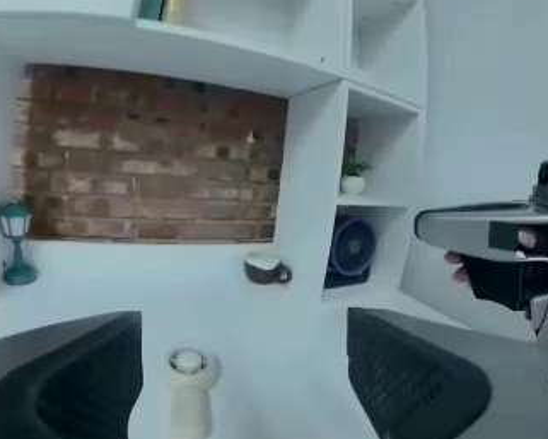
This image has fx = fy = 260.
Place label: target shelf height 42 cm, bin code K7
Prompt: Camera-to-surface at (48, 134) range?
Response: about 50.9 centimetres

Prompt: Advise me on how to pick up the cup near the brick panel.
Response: Grip it gently by its handle or around its body, and keep it level in case there is something inside.

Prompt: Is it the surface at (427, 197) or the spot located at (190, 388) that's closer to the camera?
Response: the spot located at (190, 388)

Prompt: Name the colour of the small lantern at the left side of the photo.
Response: The small lantern is teal.

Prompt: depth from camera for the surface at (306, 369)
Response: about 41.1 centimetres

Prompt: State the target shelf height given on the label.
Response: 42 cm

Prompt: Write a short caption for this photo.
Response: Gripper jaws reach towards a few small household items on white shelving with a brick panel behind.

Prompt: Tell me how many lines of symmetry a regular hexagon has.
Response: A regular hexagon has six lines of symmetry.

